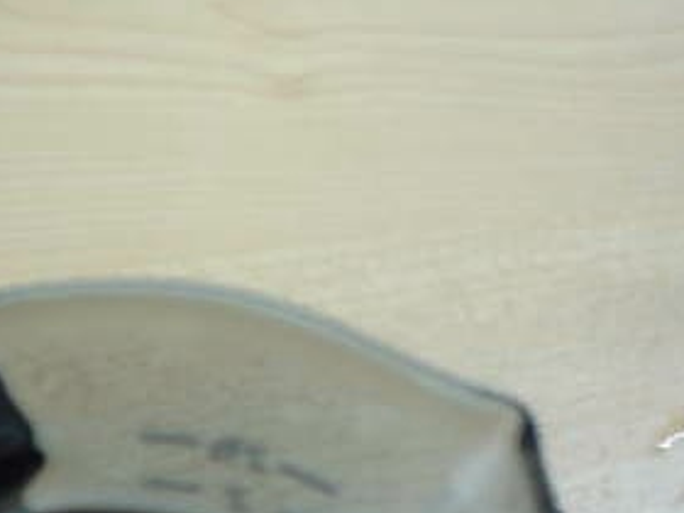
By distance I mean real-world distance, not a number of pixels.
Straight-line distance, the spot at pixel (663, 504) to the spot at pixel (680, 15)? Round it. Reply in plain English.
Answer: distance from the spot at pixel (663, 504) to the spot at pixel (680, 15) is roughly 0.16 m
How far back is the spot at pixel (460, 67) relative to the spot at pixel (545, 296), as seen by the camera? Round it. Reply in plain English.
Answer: The extra depth of the spot at pixel (460, 67) over the spot at pixel (545, 296) is 0.05 m.
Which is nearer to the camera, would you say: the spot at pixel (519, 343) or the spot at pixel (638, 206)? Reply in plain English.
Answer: In the comparison between the spot at pixel (519, 343) and the spot at pixel (638, 206), the closer to the camera is the spot at pixel (519, 343).
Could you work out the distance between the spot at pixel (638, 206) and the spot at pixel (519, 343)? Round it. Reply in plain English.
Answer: The 3D distance between the spot at pixel (638, 206) and the spot at pixel (519, 343) comes to 0.05 m.
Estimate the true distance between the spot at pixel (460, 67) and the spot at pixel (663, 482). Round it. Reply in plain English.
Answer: The spot at pixel (460, 67) and the spot at pixel (663, 482) sit about 0.11 m from each other.
